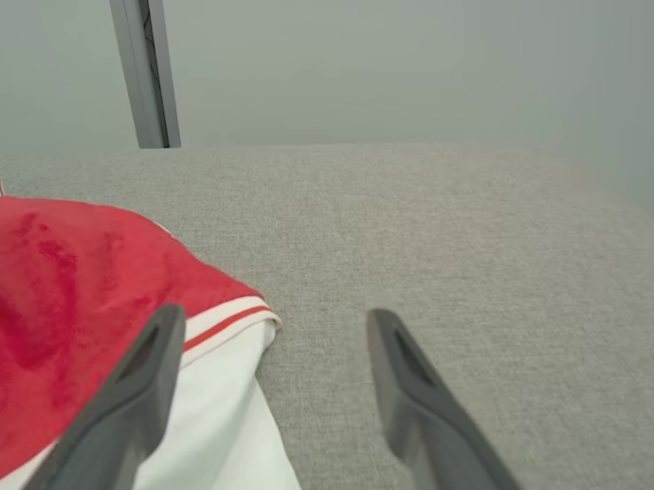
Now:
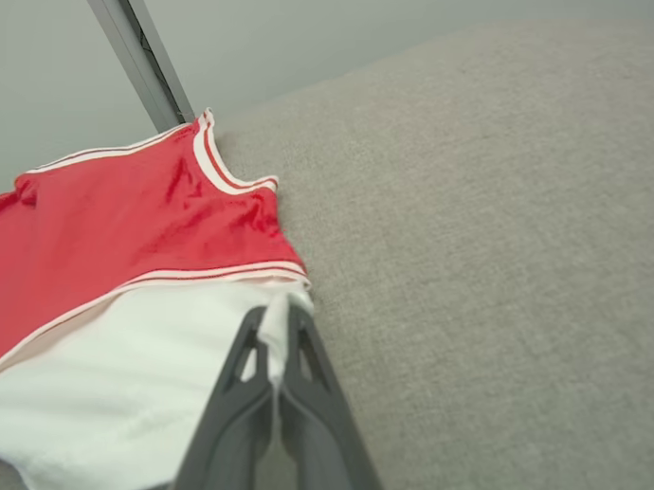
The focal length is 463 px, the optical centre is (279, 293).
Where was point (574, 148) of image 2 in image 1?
[543, 322]
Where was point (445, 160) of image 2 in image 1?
[422, 291]
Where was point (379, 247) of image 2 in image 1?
[340, 372]
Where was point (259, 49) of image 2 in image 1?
[261, 80]
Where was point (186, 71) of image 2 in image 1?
[182, 74]
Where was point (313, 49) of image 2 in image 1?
[313, 98]
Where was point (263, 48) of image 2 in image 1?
[266, 80]
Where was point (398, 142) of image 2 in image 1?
[381, 252]
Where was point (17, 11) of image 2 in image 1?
out of view
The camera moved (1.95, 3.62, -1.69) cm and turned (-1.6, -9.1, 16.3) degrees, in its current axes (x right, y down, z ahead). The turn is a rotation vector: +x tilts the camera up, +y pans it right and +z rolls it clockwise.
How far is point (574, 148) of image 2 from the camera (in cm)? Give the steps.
Match in image 1: (543, 322)
Lens distortion: small
Without the rotation = (543, 322) rotated by (1.6, 9.1, -16.3) degrees = (646, 217)
Disparity in x = 646 - 574 = 72 px
Pixels from centre = 646 - 279 = 367 px
Depth = (focal length * move right - pixels from centre * move ahead) / disparity = (463 * 1.95 - 367 * (-1.69)) / 72 = (902.85 - (-620.23)) / 72 = 1523.08 / 72 = 21.2 cm
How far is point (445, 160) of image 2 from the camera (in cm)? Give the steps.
Match in image 1: (422, 291)
Lens distortion: small
Without the rotation = (422, 291) rotated by (1.6, 9.1, -16.3) degrees = (498, 224)
Disparity in y = 224 - 160 = 64 px
Pixels from centre = 224 - 293 = -69 px
Depth = (focal length * move down - pixels from centre * move ahead) / disparity = (463 * 3.62 - (-69) * (-1.69)) / 64 = (1676.06 - 116.61) / 64 = 1559.45 / 64 = 24.4 cm
